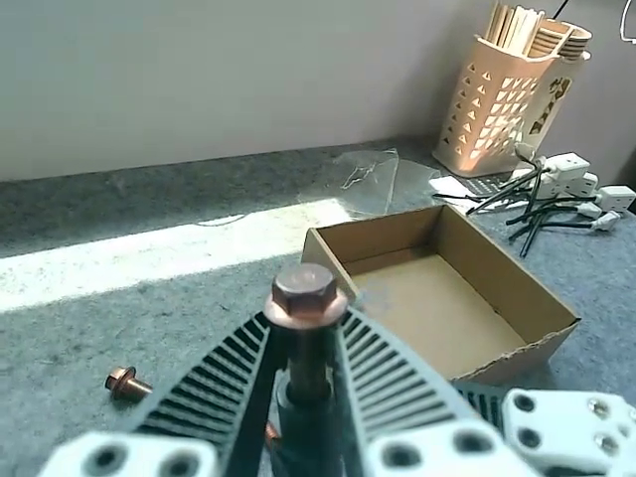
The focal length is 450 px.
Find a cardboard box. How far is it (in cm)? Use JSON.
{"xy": [451, 293], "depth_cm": 39.7}
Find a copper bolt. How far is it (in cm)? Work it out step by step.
Position in the image: (126, 388)
Edge pixels: (113, 398), (134, 379)
Span in pixels = √((134 - 113)² + (398 - 379)²) = 28 px
Actual span ≈ 1.6 cm
Distance = focal length · actual span / span in pixels = 450 · 1.6 / 28 = 25.7 cm
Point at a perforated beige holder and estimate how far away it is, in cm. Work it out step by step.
Position in the image: (498, 81)
Edge pixels: (466, 176), (512, 55)
Span in pixels = √((512 - 466)² + (176 - 55)²) = 129 px
Actual span ≈ 15.1 cm
Distance = focal length · actual span / span in pixels = 450 · 15.1 / 129 = 52.7 cm
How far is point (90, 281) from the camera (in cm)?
34.3
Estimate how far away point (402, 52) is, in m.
0.554
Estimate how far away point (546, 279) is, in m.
0.441
